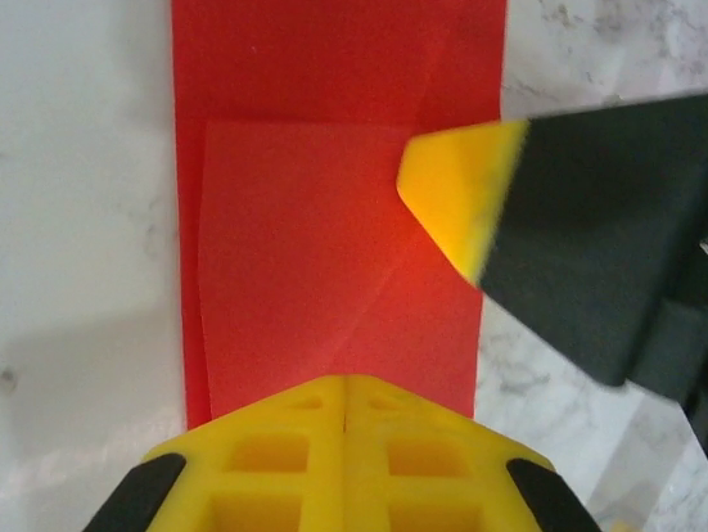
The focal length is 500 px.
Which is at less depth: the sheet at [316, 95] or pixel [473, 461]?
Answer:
Pixel [473, 461].
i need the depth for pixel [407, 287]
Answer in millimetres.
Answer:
Approx. 144 mm.
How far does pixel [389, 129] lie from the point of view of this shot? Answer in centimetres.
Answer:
Approx. 12.9 cm.
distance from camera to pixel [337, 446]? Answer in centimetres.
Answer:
Approx. 6.7 cm.
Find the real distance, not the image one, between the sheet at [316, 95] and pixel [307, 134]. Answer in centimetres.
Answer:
Approx. 0.9 cm.
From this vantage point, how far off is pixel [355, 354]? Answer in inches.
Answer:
Approx. 5.4 in.
